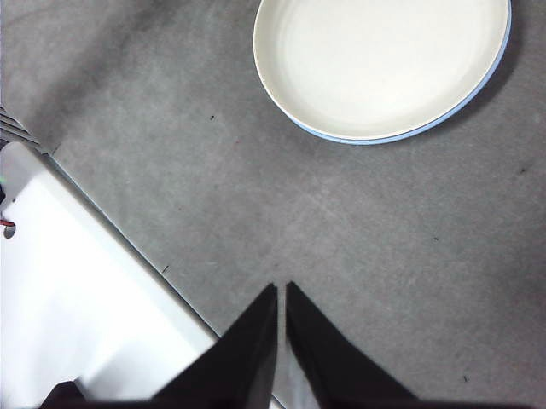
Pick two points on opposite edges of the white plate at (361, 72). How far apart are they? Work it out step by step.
Physical size ≈ 18.7 cm
Edges: (258, 72), (492, 72)
Size in pixels = 492 - 258 = 234 px
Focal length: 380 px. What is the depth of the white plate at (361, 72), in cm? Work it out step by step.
Distance = focal length * physical size / size in pixels = 380 * 18.7 / 234 = 30.4 cm
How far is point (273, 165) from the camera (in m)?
0.356
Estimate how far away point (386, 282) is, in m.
0.297
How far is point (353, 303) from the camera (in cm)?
30.3
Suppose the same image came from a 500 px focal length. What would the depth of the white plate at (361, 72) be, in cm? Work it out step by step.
Distance = focal length * physical size / size in pixels = 500 * 18.7 / 234 = 40.0 cm
